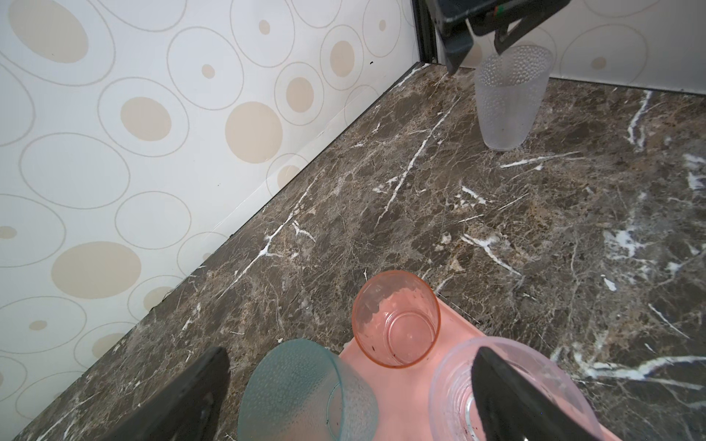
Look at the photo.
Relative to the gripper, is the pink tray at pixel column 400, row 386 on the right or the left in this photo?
Right

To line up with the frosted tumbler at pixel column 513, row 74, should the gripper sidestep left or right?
Right

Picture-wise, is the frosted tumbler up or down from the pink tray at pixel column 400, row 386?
Up

